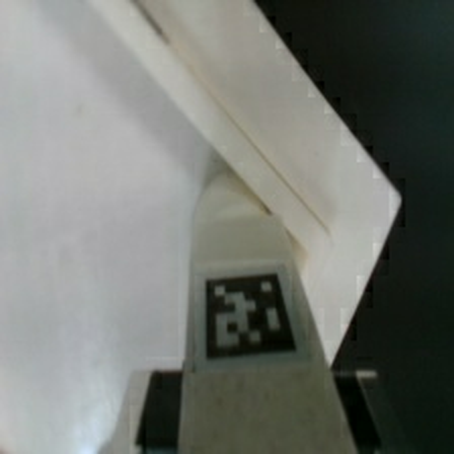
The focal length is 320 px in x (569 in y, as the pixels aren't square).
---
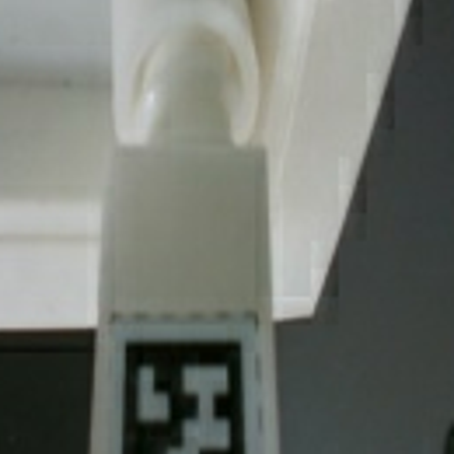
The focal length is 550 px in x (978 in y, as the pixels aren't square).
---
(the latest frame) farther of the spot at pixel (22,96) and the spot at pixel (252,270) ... the spot at pixel (22,96)
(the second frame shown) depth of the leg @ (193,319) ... 3.7 inches
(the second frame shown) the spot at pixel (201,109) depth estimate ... 4.3 inches
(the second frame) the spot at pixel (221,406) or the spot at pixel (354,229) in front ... the spot at pixel (221,406)
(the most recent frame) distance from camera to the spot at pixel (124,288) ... 3.8 inches
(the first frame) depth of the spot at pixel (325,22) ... 5.2 inches
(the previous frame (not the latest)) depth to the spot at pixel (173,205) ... 5.3 inches
